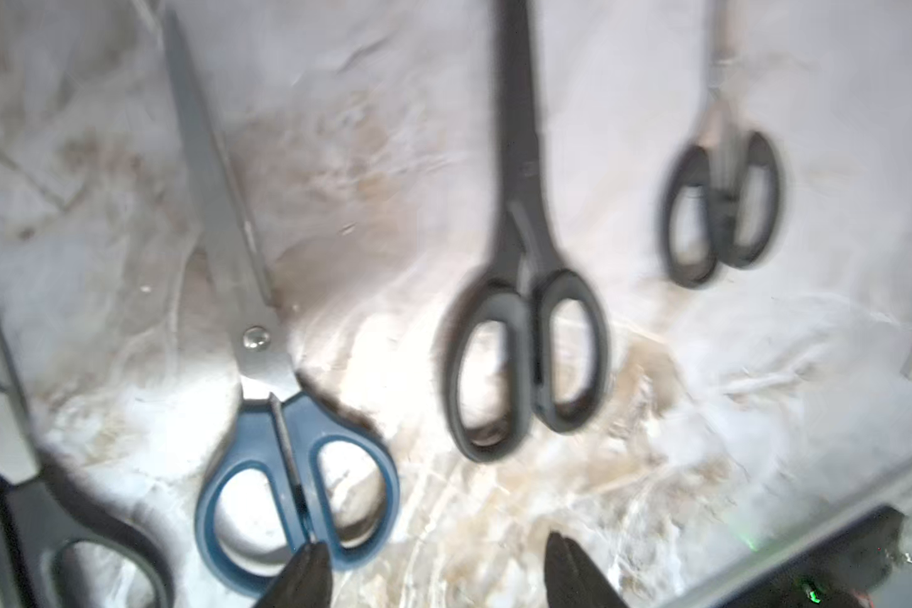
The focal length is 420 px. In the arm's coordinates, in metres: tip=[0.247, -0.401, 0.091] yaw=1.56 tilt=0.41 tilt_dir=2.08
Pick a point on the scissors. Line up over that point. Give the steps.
Scissors: at (13, 525)
Going straight down, the gripper lands at: (381, 425)
Gap right in the picture: about -0.106 m
Gap up in the picture: about -0.010 m
Picture right, in the arm's axes = (cos(yaw), sin(yaw)) = (cos(1.56), sin(1.56)) = (0.011, 1.000)
Picture up, in the arm's axes = (-sin(yaw), cos(yaw)) = (-1.000, 0.011)
Move = gap right * picture right + gap up * picture up = -0.106 * (0.011, 1.000) + (-0.010) * (-1.000, 0.011) = (0.009, -0.106) m
Goal = tip + move = (0.247, -0.401) + (0.009, -0.106) = (0.256, -0.507) m
Length of the move = sqrt(0.009^2 + (-0.106)^2) = 0.106 m
Already lined up (within 0.02 m)? 0.106 >= 0.02, so no
